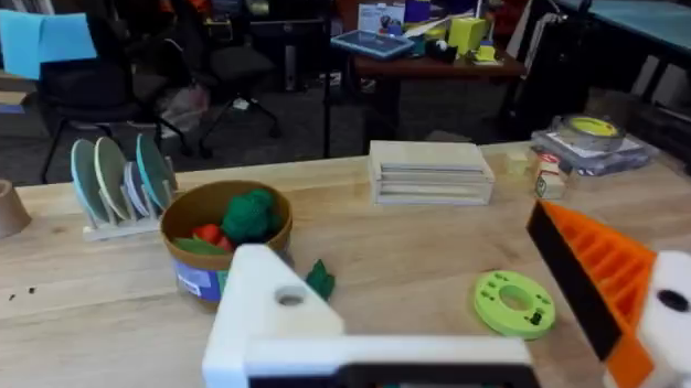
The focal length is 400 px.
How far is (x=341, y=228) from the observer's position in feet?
1.902

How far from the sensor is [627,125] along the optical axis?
86.8cm

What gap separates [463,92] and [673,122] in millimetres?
2825

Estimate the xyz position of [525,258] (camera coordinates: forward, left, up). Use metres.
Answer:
(0.546, -0.245, -0.088)

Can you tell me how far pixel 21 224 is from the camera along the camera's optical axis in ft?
1.796

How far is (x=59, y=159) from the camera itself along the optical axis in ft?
7.671

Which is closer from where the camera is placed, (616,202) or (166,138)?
(616,202)

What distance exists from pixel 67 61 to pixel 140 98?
35.4 centimetres

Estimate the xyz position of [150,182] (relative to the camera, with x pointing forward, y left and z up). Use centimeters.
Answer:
(50.8, 24.6, 1.5)

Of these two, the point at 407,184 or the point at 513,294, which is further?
the point at 407,184

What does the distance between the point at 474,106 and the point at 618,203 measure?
2755 mm

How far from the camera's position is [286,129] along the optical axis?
278.9 centimetres

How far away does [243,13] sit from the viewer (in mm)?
3310

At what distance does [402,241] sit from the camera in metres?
0.563

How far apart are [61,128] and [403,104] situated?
7.455ft

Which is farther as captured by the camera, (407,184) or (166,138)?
(166,138)

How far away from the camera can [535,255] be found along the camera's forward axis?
55.0 centimetres
